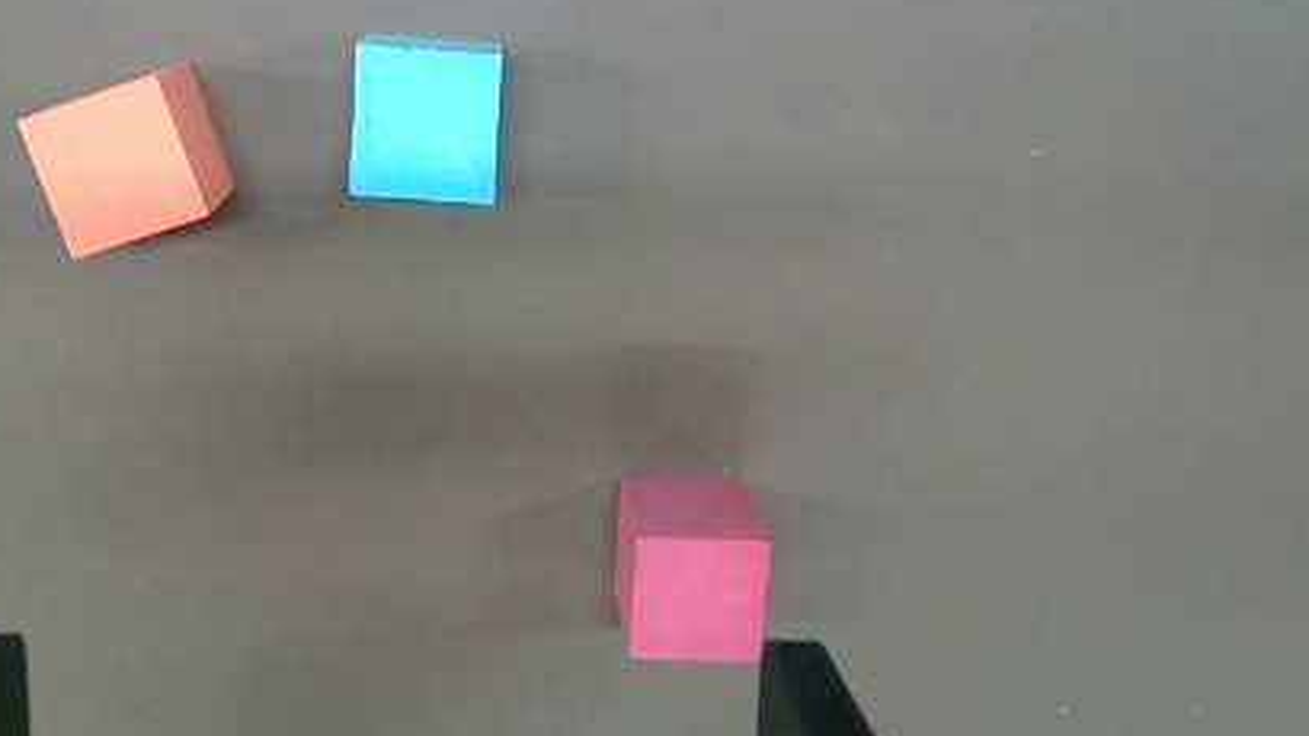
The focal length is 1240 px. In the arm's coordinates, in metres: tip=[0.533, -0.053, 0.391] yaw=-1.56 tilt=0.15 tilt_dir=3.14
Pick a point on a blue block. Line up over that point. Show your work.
Blue block: at (427, 97)
Spot straight below the gripper: (452, 156)
Gap right in the picture ≈ -0.010 m
Gap up in the picture ≈ 0.024 m
Picture right, in the arm's axes = (cos(yaw), sin(yaw)) = (cos(-1.56), sin(-1.56)) = (0.011, -1.000)
Picture up, in the arm's axes = (-sin(yaw), cos(yaw)) = (1.000, 0.011)
Move = gap right × picture right + gap up × picture up = -0.010 × (0.011, -1.000) + 0.024 × (1.000, 0.011) = (0.024, 0.010) m
New position = tip + move = (0.533, -0.053) + (0.024, 0.010) = (0.557, -0.043) m
Length of the move = √(0.024² + 0.010²) = 0.026 m
Lined up already (within 0.02 m)? 0.026 ≥ 0.02, so no
